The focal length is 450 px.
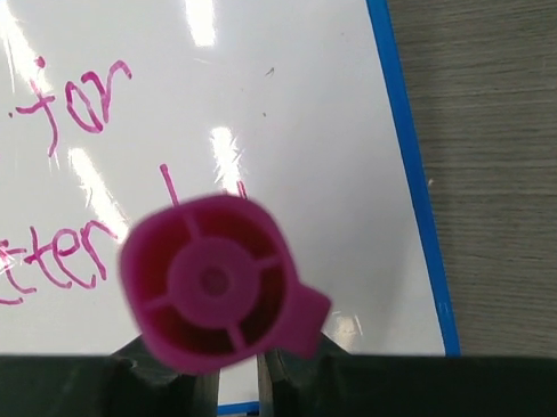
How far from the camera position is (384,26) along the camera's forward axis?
0.494ft

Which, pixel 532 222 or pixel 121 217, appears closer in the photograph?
pixel 121 217

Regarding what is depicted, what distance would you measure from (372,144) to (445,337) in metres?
0.09

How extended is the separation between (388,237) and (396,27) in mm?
142

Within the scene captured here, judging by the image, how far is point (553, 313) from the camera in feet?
0.66

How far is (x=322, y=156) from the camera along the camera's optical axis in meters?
0.17

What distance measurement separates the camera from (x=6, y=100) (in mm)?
177

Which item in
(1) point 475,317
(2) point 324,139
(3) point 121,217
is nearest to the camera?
(2) point 324,139

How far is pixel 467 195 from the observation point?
22.5 centimetres

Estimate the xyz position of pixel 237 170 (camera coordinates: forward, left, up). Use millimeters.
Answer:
(174, 16, 15)

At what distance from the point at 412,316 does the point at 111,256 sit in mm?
131

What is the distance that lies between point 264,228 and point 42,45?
0.15 meters

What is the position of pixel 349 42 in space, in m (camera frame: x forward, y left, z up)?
(0.154, -0.024, 0.055)

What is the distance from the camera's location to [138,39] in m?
0.16

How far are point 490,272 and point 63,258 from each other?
199 millimetres

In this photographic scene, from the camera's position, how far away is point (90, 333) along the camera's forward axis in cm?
21.2

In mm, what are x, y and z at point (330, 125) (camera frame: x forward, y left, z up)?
(164, -18, 30)

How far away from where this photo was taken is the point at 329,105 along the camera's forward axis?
16.2cm

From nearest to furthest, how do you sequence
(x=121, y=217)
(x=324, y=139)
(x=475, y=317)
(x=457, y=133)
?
(x=324, y=139) → (x=121, y=217) → (x=475, y=317) → (x=457, y=133)

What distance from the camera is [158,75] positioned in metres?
0.17

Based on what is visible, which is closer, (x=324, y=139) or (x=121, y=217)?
(x=324, y=139)

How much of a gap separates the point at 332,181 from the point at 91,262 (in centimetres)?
11.4
